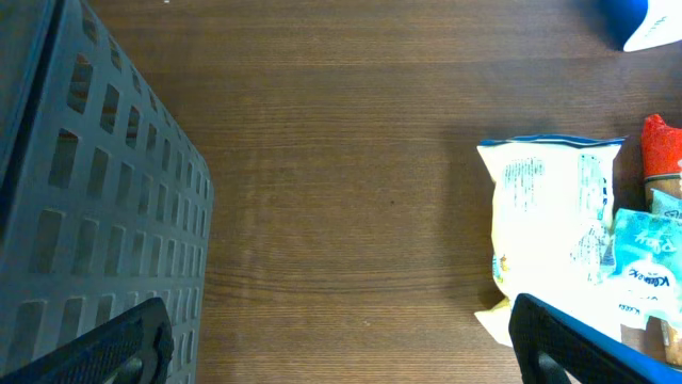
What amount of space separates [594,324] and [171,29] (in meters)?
0.578

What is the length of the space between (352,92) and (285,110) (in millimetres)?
84

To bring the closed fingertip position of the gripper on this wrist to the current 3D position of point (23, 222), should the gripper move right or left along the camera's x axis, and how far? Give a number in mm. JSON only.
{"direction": "left", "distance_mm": 112}

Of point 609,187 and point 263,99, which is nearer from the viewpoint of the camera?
point 609,187

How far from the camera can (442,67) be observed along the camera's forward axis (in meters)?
0.422

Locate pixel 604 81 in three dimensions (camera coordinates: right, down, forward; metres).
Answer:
(0.314, -0.133, 0.409)

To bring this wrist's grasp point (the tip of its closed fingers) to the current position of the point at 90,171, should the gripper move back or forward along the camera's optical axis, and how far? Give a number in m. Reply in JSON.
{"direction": "forward", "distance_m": 0.063}

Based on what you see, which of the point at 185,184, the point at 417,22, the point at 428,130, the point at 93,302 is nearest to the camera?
the point at 93,302

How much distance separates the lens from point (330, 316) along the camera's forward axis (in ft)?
1.171

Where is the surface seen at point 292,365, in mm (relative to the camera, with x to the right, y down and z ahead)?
(-50, 174, 347)

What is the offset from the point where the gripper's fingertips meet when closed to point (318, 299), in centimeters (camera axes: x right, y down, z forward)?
(-2.4, 7.7, 26.6)

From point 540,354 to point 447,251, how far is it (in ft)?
0.969

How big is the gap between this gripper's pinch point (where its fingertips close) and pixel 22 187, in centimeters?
12.0

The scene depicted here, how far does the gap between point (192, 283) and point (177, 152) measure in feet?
0.427

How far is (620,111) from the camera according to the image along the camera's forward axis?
1.310 feet

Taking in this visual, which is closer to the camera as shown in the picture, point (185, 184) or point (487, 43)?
point (185, 184)

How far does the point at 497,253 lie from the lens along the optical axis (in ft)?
1.047

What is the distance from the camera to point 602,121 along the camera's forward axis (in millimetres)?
397

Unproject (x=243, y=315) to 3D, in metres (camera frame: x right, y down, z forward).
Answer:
(-0.103, 0.128, 0.360)

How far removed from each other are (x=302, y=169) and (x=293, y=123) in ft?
0.193

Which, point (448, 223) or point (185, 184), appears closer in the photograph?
point (185, 184)

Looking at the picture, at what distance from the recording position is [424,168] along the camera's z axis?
0.393 m

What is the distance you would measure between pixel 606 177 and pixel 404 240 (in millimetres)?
203

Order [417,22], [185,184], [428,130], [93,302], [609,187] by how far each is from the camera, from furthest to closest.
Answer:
[417,22] → [428,130] → [609,187] → [185,184] → [93,302]

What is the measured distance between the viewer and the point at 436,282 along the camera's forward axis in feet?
1.184

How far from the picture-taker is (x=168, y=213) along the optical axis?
0.849 feet

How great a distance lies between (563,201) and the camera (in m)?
0.318
